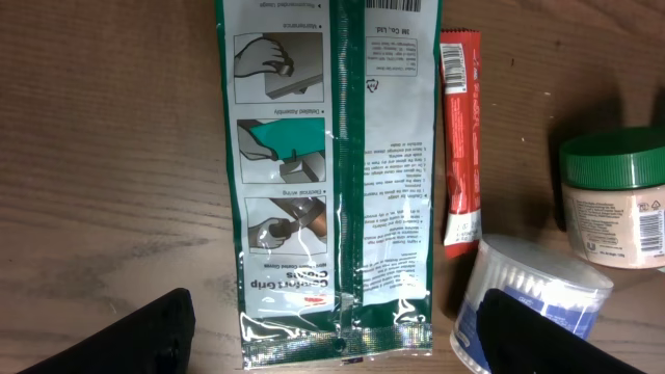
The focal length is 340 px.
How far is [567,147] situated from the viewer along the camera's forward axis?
24.0 centimetres

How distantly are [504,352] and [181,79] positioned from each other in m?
0.205

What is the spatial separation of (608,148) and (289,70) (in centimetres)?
21.0

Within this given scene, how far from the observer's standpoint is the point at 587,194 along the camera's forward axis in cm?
22.3

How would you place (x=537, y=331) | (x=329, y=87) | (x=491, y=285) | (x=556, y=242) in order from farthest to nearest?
1. (x=556, y=242)
2. (x=491, y=285)
3. (x=329, y=87)
4. (x=537, y=331)

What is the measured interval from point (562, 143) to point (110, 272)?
33.4 cm

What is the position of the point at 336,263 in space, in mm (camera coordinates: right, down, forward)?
(1, 50, 224)

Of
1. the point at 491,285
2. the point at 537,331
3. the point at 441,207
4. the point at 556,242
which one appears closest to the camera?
the point at 537,331

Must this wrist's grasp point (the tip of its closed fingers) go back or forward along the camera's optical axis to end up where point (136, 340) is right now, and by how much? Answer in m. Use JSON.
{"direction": "back", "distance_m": 0.026}

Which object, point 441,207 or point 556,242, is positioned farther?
point 556,242

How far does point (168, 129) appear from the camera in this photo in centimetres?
20.3

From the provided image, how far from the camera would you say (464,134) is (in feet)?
0.751

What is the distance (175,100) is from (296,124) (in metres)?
0.075

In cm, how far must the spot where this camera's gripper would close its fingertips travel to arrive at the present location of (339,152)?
12.3

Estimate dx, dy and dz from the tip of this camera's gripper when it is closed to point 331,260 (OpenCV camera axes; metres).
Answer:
(-0.001, 0.014, 0.128)

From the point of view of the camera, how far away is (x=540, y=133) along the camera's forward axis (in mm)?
252

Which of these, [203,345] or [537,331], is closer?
[537,331]

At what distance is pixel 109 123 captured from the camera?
0.196 metres

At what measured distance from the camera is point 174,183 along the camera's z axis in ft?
0.689

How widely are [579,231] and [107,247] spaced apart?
31.9 cm

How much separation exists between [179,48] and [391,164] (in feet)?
0.475

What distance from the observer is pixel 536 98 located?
0.807 feet

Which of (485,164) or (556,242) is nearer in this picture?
(485,164)

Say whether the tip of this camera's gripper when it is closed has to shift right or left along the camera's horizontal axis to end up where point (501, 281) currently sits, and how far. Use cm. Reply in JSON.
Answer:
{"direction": "right", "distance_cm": 10.6}

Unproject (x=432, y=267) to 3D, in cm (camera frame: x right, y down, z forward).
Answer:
(7.4, 6.1, 25.6)

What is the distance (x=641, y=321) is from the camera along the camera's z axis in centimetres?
31.6

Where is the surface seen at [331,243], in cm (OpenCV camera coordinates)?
(-0.2, 3.6, 21.9)
